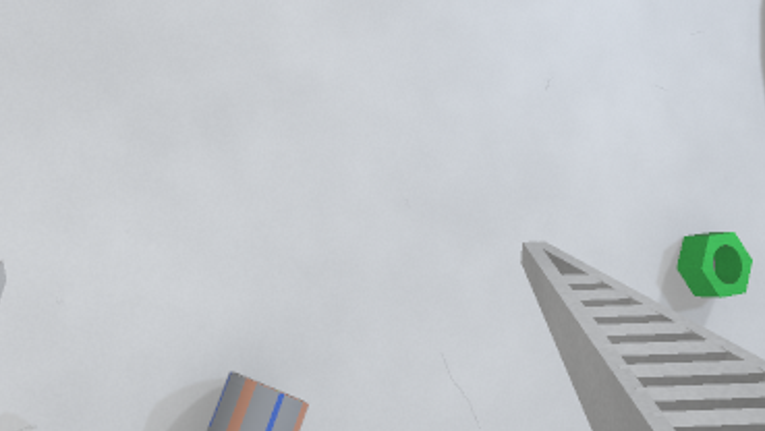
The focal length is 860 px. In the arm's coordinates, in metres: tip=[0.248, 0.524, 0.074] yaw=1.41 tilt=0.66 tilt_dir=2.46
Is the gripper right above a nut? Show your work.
Nut: pixel (726, 264)
Where the gripper would land if lowered vertically: (185, 259)
Gap right in the image ≈ 0.180 m
Gap up in the image ≈ -0.009 m
Image right, in the arm's axes = (cos(yaw), sin(yaw)) = (cos(1.41), sin(1.41)) = (0.160, 0.987)
Image up, in the arm's axes = (-sin(yaw), cos(yaw)) = (-0.987, 0.160)
Move = gap right · image right + gap up · image up = 0.180 · (0.160, 0.987) + (-0.009) · (-0.987, 0.160) = (0.038, 0.176) m
Goal = tip + move = (0.248, 0.524) + (0.038, 0.176) = (0.286, 0.700) m
Distance to move = √(0.038² + 0.176²) = 0.180 m
Lined up (within 0.02 m)? 0.180 ≥ 0.02, so no
